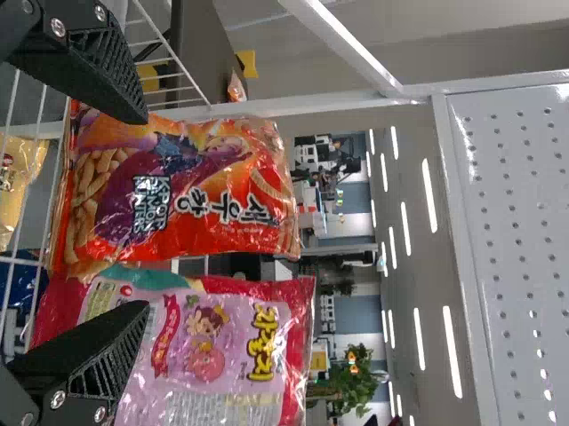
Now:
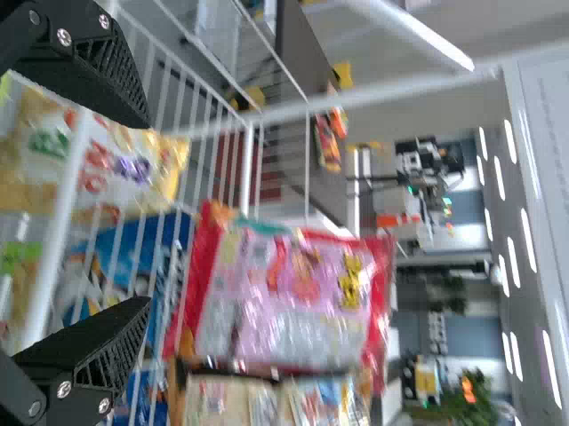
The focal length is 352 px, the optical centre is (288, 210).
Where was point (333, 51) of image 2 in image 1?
[237, 35]
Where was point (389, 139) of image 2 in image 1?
[291, 133]
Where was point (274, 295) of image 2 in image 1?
[162, 377]
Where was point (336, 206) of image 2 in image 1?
hidden
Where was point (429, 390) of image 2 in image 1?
[320, 368]
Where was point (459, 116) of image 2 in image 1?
[356, 116]
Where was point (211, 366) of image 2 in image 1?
out of view
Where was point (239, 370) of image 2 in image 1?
out of view
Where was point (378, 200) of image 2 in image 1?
hidden
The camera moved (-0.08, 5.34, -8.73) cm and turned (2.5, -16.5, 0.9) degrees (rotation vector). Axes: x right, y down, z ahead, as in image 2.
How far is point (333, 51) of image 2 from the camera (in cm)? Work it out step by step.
Match in image 1: (237, 35)
Lens distortion: small
Corrected for the turn = (237, 35) rotated by (-2.5, 16.5, -0.9) degrees = (337, 54)
Parallax in x = 337 - 333 = 4 px, too small to triangulate
Estimated depth ~ 187.6 cm
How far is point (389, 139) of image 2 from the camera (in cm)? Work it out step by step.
Match in image 1: (291, 133)
Lens distortion: small
Corrected for the turn = (291, 133) rotated by (-2.5, 16.5, -0.9) degrees = (394, 145)
Parallax in y = 145 - 139 = 6 px, too small to triangulate
Estimated depth ~ 230.4 cm
